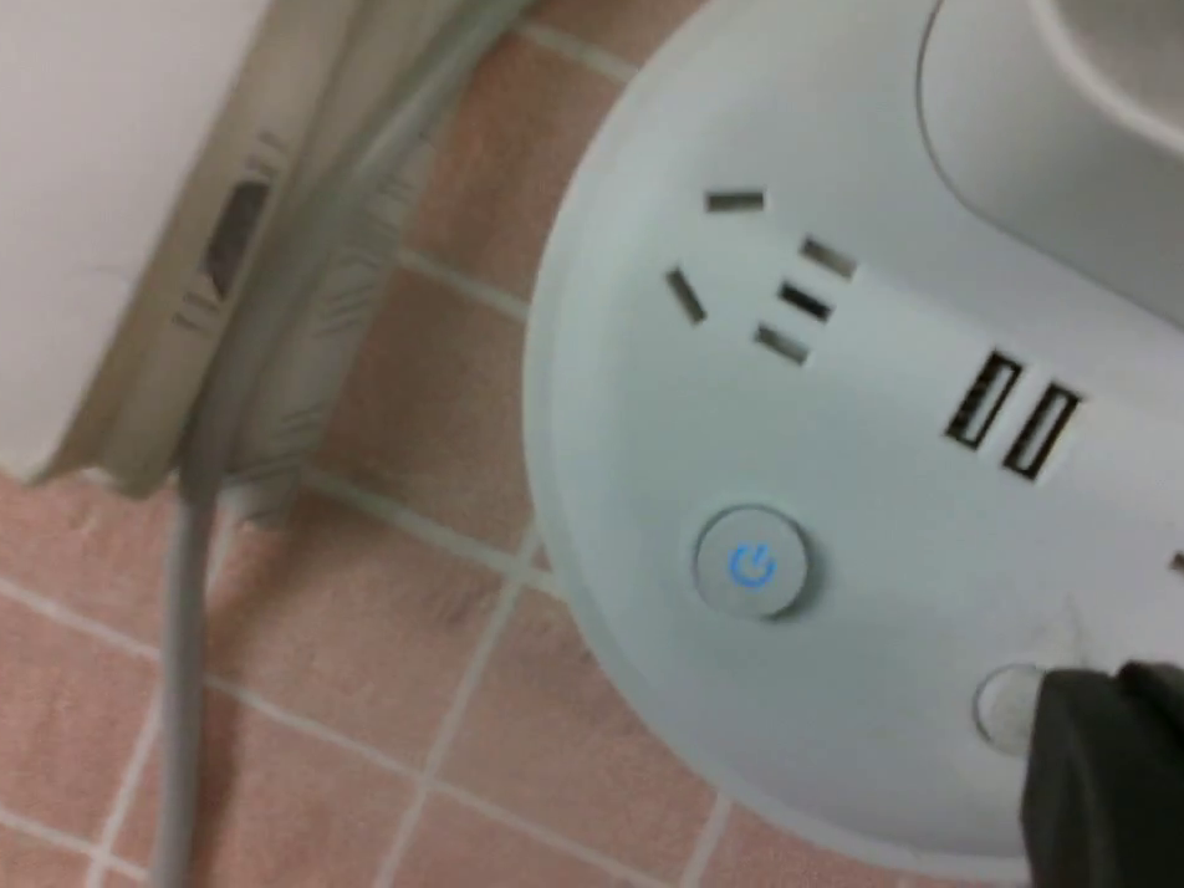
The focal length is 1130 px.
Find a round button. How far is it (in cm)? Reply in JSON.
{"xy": [753, 566], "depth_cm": 15.1}
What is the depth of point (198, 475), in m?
0.175
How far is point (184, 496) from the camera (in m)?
0.176
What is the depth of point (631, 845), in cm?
19.1
